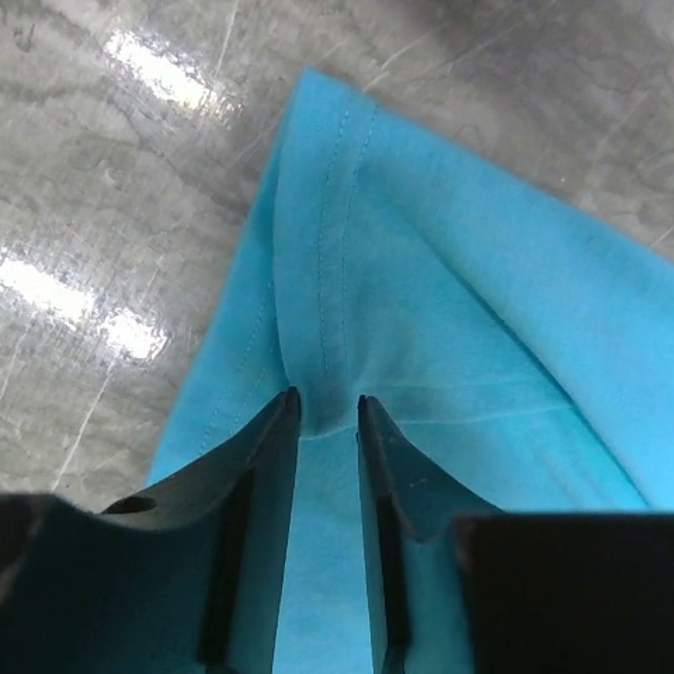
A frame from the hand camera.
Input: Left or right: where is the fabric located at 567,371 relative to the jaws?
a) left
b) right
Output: b) right
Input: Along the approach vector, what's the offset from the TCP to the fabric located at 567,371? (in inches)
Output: 0.7 in
